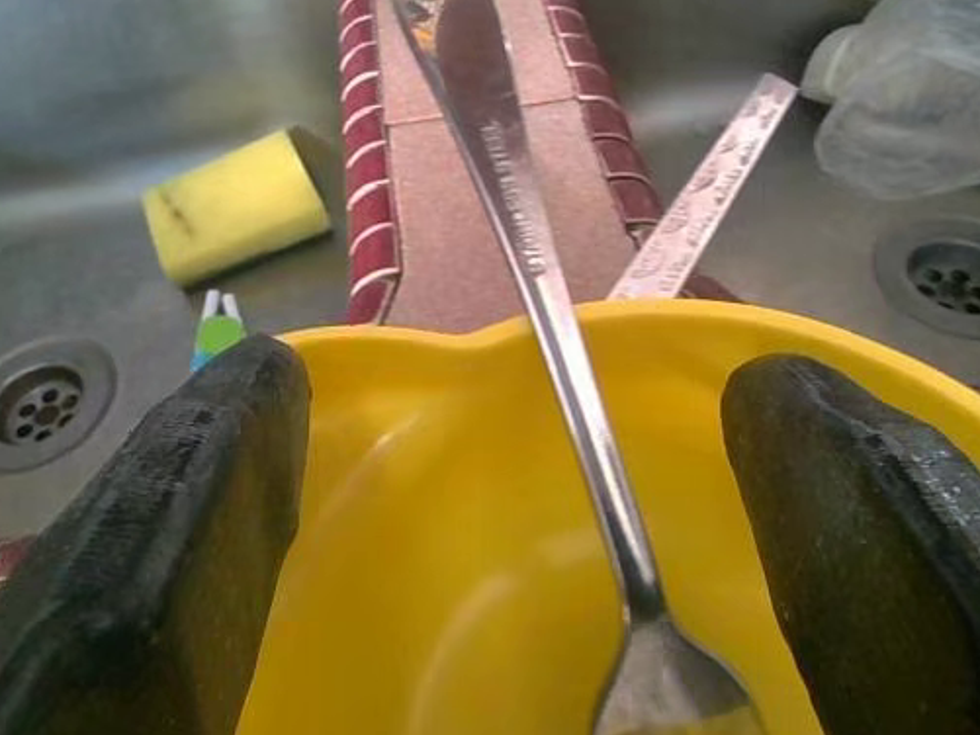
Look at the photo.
Measured from the camera, the farther of the bowl and the sponge is the sponge.
Taking its longest dimension, the sponge measures about 9 centimeters.
